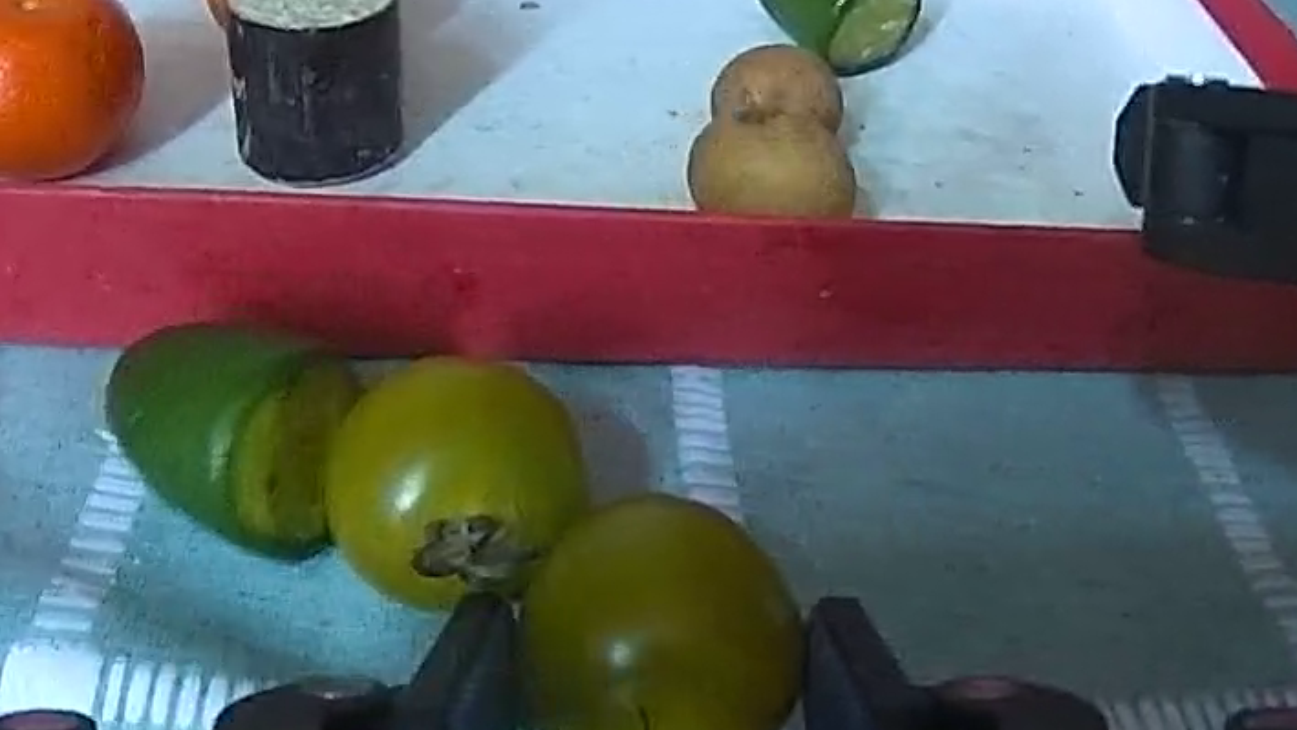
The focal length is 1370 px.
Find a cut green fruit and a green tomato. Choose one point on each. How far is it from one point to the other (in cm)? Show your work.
Cut green fruit: at (229, 432), depth ~ 16.9 cm
Green tomato: at (663, 633), depth ~ 14.9 cm
Gap in the image plane ~ 5.9 cm
Depth gap = 16.9 - 14.9 = 2.0 cm
Total distance = sqrt(gap in the image plane**2 + depth gap**2) = sqrt(5.9**2 + 2.0**2) = 6.2 cm
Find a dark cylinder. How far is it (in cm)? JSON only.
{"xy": [321, 66], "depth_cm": 24.2}
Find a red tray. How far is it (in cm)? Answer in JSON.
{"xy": [522, 286], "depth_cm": 21.2}
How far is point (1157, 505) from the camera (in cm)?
21.7
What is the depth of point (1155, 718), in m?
0.179
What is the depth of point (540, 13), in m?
0.328
